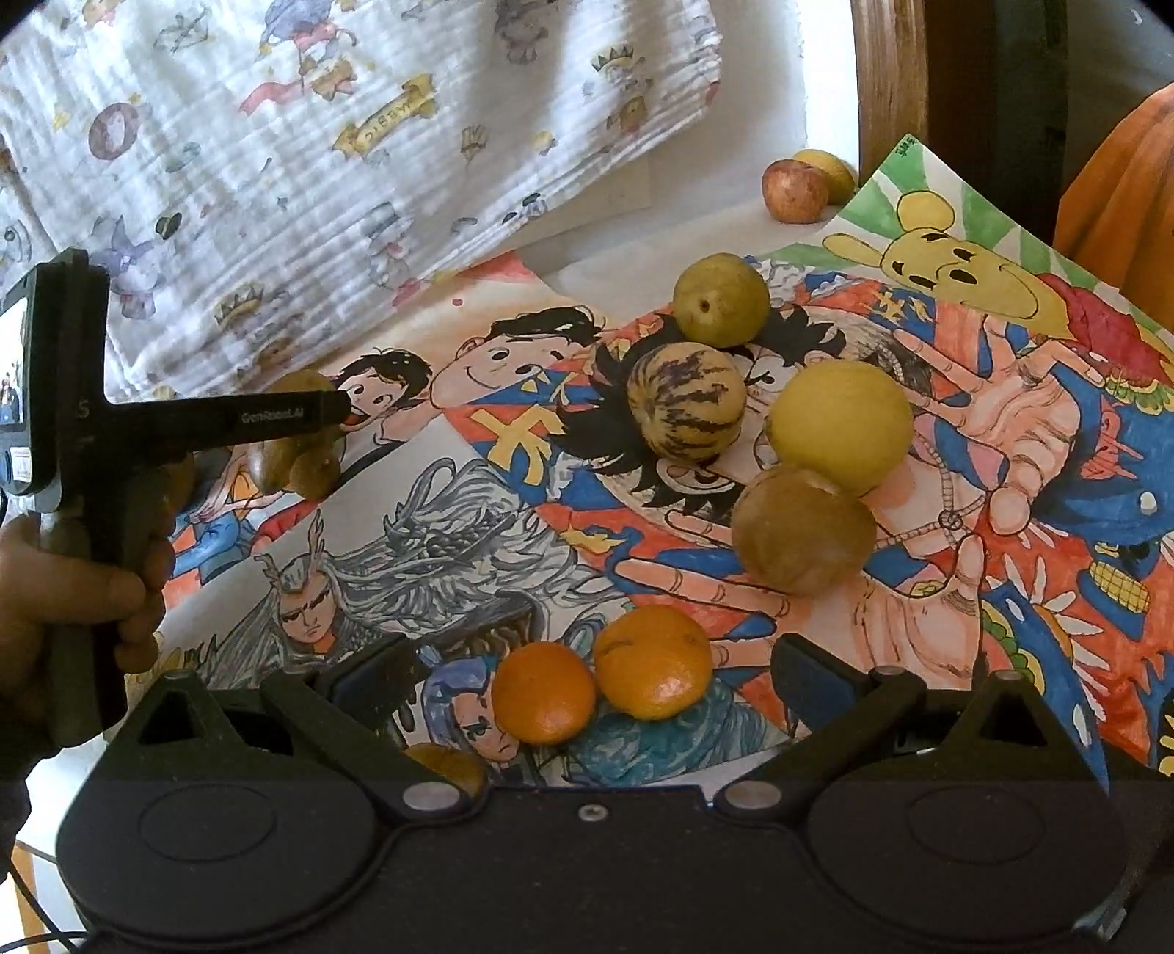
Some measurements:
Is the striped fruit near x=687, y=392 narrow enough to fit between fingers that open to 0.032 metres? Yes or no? No.
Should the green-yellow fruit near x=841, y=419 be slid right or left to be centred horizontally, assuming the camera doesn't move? left
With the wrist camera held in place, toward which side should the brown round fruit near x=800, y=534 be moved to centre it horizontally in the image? left
